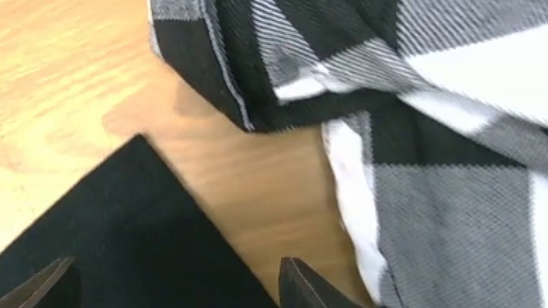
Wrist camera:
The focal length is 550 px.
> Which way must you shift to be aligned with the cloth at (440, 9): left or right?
right
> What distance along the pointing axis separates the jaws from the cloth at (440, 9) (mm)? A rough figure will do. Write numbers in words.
twenty-three millimetres
